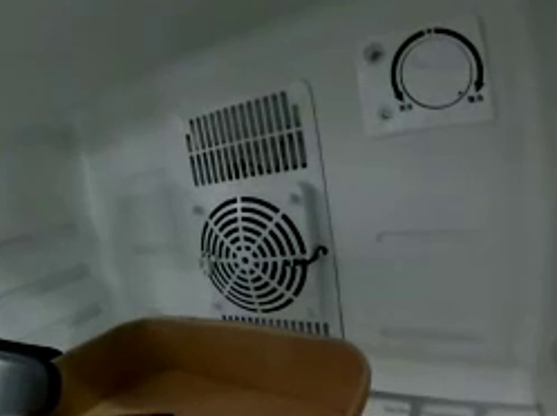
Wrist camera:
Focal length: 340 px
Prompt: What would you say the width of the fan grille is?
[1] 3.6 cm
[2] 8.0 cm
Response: [2]

